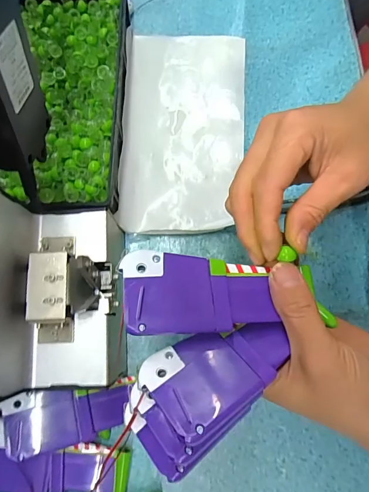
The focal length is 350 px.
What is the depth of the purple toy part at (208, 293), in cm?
21.6
